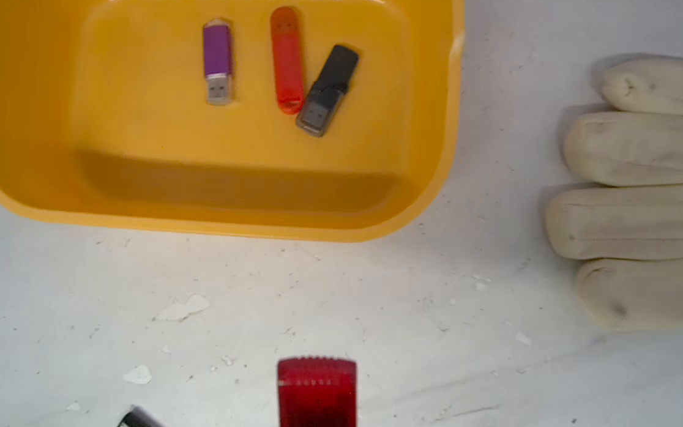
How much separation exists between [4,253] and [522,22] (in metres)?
0.365

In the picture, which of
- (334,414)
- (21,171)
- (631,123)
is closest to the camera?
(334,414)

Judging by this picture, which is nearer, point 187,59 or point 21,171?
point 21,171

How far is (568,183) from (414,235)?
0.311ft

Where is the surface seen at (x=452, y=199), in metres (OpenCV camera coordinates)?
(0.067, -0.007, 0.256)

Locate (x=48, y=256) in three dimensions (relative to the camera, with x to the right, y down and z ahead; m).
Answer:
(-0.195, 0.027, 0.261)

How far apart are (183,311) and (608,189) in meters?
0.263

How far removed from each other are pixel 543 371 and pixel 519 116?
0.464 ft

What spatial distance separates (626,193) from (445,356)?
134 millimetres

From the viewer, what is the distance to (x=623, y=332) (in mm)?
244

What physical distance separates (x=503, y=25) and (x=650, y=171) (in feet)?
0.381

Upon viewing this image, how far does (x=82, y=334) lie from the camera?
25.4 centimetres

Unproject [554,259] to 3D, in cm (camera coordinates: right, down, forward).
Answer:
(12.4, 2.5, 25.0)

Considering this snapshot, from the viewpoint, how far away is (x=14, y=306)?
0.258m

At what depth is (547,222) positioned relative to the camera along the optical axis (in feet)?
0.821

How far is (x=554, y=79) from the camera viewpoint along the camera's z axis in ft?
0.861

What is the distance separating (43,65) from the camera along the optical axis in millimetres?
251

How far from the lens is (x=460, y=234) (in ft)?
0.831

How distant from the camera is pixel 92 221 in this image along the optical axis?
195mm

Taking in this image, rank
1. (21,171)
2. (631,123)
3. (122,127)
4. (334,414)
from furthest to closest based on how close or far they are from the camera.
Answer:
1. (122,127)
2. (631,123)
3. (21,171)
4. (334,414)

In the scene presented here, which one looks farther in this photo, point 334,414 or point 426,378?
point 426,378

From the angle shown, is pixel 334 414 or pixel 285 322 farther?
pixel 285 322

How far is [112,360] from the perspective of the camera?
0.823 ft
